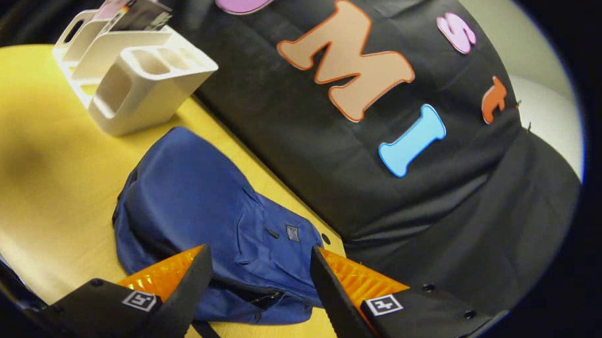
pixel (199, 104) depth (from camera) = 0.59 metres
farther item, pixel (397, 128) vs the bookshelf at (137, 67) = pixel (397, 128)
pixel (235, 76)/pixel (396, 277) farther from lens = pixel (396, 277)
larger camera distance pixel (114, 150) or pixel (277, 62) = pixel (277, 62)
camera range to pixel (387, 240) = 0.83 metres
range the bookshelf at (137, 67) to pixel (387, 240) = 1.02 metres
distance pixel (114, 150) to pixel (396, 277) = 1.02 metres
pixel (235, 76) distance from pixel (277, 62) = 0.14 metres
